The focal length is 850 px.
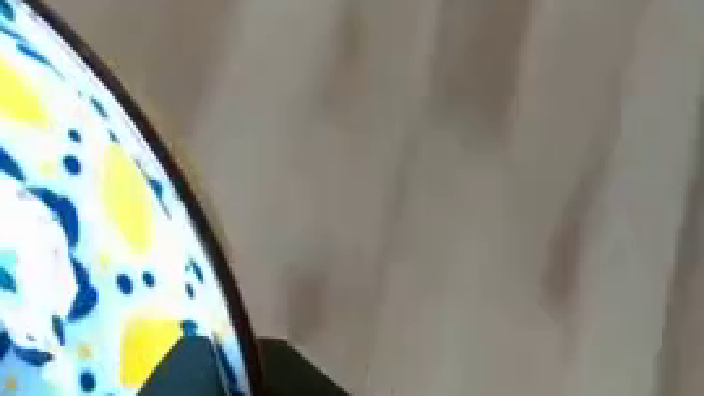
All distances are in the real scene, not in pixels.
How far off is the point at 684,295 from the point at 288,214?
0.17 meters

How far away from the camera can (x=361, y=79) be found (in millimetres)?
378

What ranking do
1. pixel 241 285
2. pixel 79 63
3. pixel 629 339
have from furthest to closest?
1. pixel 629 339
2. pixel 241 285
3. pixel 79 63

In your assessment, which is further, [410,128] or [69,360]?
[410,128]

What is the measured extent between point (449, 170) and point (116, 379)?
0.844 ft

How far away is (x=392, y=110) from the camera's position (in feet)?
1.24

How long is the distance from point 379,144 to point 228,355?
285 mm

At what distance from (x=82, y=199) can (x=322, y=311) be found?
0.733 ft

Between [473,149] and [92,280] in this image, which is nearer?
[92,280]

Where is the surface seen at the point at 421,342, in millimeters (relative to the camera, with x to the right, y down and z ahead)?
(27, 60, 358)

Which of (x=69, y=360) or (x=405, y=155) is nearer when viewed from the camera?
(x=69, y=360)

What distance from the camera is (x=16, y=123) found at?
0.13m

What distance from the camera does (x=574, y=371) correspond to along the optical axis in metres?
0.37

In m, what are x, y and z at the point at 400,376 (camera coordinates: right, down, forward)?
(0.018, 0.073, 0.353)

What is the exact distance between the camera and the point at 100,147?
128 mm

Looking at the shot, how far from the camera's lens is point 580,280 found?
0.38m

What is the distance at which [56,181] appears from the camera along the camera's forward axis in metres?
0.13

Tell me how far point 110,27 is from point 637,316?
255 mm

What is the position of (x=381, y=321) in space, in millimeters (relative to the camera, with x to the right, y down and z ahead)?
(11, 51, 356)

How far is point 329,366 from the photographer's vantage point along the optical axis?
13.62 inches

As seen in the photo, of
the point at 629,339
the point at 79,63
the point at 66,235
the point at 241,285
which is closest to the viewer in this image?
the point at 79,63

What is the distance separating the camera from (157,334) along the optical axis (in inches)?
5.21

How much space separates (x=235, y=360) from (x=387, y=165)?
0.28 metres
